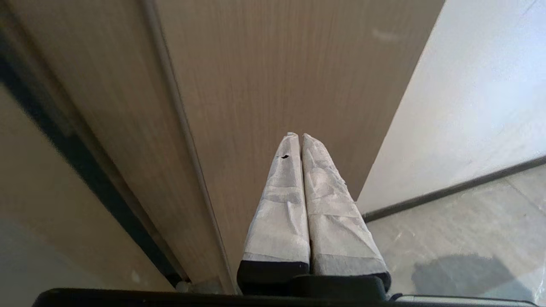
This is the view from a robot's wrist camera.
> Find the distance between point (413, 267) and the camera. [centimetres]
79.9 cm
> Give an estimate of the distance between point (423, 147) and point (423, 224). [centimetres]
34.1 cm
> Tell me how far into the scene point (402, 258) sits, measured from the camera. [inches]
32.1 in
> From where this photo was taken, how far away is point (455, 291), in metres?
0.761 m
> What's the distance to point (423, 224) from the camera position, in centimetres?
89.1 cm
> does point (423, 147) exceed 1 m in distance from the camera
No
